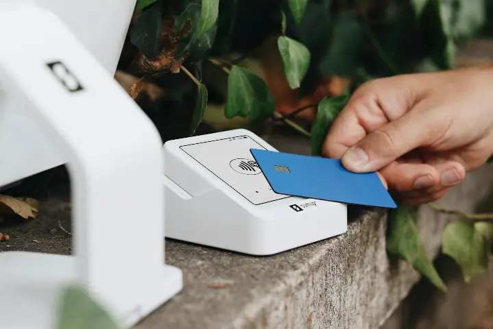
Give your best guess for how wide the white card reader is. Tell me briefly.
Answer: About 72mm across.
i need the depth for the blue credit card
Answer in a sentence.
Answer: Its depth is about 608mm.
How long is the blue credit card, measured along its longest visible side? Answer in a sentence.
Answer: That's around 95mm.
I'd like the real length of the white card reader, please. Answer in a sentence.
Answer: I'd guess 116mm.
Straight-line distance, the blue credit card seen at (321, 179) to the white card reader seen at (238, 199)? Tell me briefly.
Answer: 71mm
